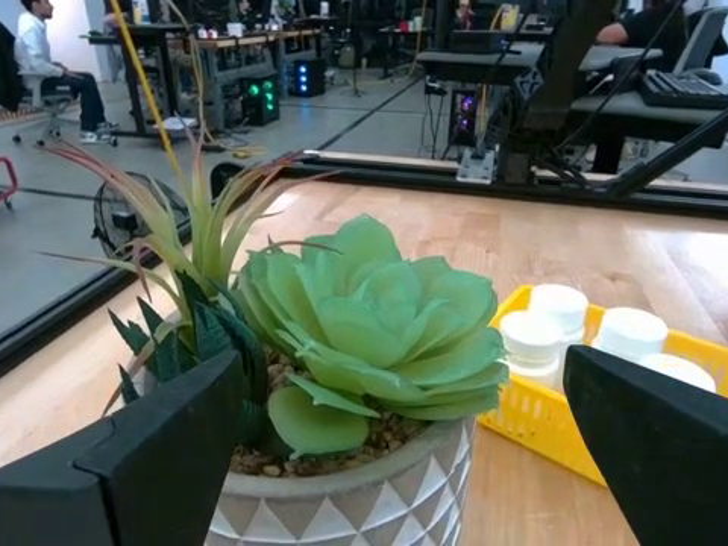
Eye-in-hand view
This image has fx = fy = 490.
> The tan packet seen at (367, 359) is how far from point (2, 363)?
not in the image
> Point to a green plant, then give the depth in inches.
(352, 325), 5.8 in
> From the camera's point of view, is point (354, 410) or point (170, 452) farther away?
point (354, 410)
